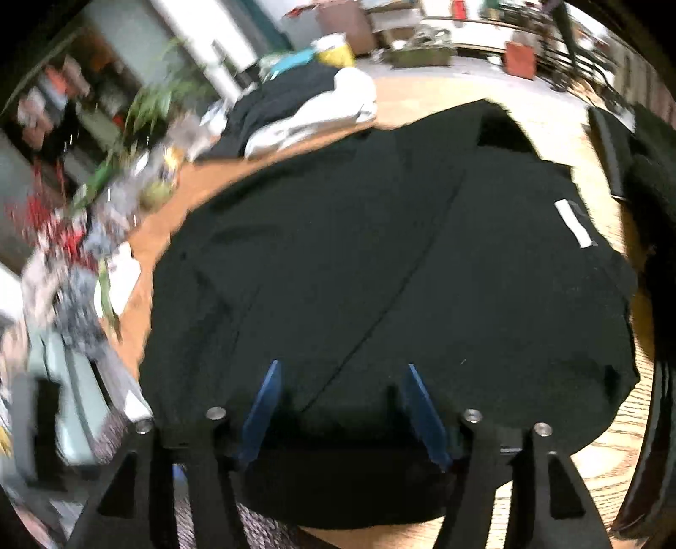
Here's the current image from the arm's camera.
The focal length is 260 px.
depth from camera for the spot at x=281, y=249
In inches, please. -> 10.2
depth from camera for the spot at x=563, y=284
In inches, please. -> 6.2
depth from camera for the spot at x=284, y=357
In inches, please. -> 8.2
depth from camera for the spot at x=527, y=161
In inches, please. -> 8.5
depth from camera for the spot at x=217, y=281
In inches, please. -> 10.5
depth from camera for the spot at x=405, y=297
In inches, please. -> 7.9
